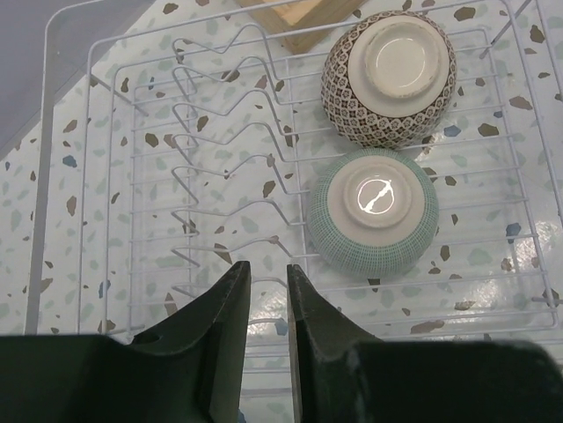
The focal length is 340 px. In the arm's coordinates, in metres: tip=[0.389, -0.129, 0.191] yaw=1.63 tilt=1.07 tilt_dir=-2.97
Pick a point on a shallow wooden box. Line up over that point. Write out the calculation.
Shallow wooden box: pixel (308, 13)
Where the gripper would land: (314, 281)
Offset right in the picture ≈ 0.005 m
Offset up in the picture ≈ 0.246 m
Picture right, in the arm's axes = (cos(yaw), sin(yaw)) = (cos(1.63), sin(1.63)) = (-0.059, 0.998)
Picture up, in the arm's axes = (-sin(yaw), cos(yaw)) = (-0.998, -0.059)
Move = offset right * picture right + offset up * picture up = 0.005 * (-0.059, 0.998) + 0.246 * (-0.998, -0.059) = (-0.246, -0.010) m
New position = tip + move = (0.389, -0.129) + (-0.246, -0.010) = (0.143, -0.139) m
Distance to move = sqrt((-0.246)^2 + (-0.010)^2) = 0.246 m
Lined up before the move (within 0.02 m)? 0.246 >= 0.02, so no
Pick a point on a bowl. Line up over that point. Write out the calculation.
Bowl: pixel (390, 72)
Where the gripper would land: (314, 281)
Offset right in the picture ≈ 0.069 m
Offset up in the picture ≈ 0.146 m
Picture right, in the arm's axes = (cos(yaw), sin(yaw)) = (cos(1.63), sin(1.63)) = (-0.059, 0.998)
Picture up, in the arm's axes = (-sin(yaw), cos(yaw)) = (-0.998, -0.059)
Move = offset right * picture right + offset up * picture up = 0.069 * (-0.059, 0.998) + 0.146 * (-0.998, -0.059) = (-0.150, 0.060) m
New position = tip + move = (0.389, -0.129) + (-0.150, 0.060) = (0.239, -0.069) m
Distance to move = sqrt((-0.150)^2 + 0.060^2) = 0.162 m
Lined up before the move (within 0.02 m)? 0.162 >= 0.02, so no
